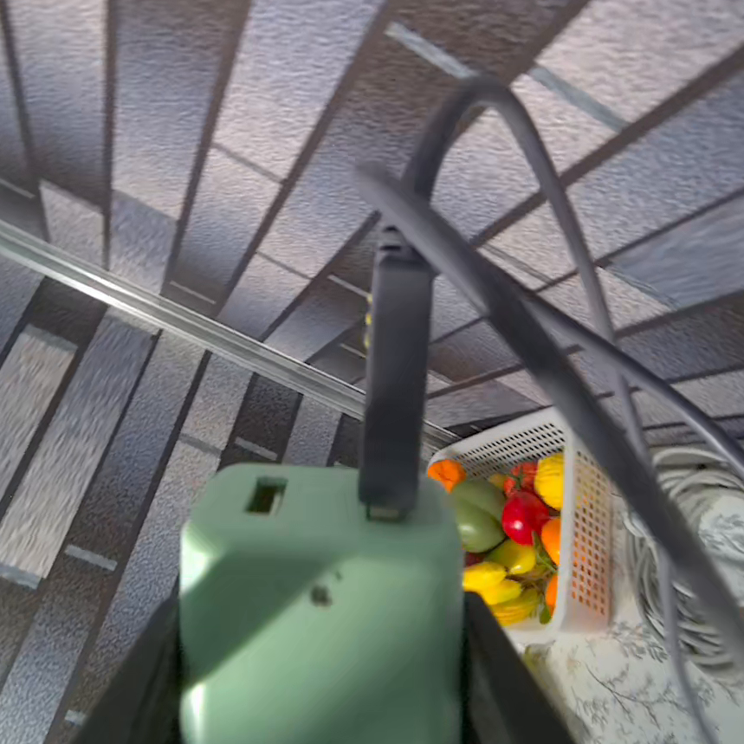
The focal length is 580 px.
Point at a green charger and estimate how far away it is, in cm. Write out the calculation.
Location: (323, 598)
Edge pixels: (179, 638), (462, 638)
Size in pixels = 462 - 179 = 283 px
True size: about 3.9 cm
Distance from the camera = focal length * true size / size in pixels = 580 * 3.9 / 283 = 8.0 cm
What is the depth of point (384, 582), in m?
0.08
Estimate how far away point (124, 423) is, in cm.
88.6
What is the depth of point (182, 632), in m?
0.08
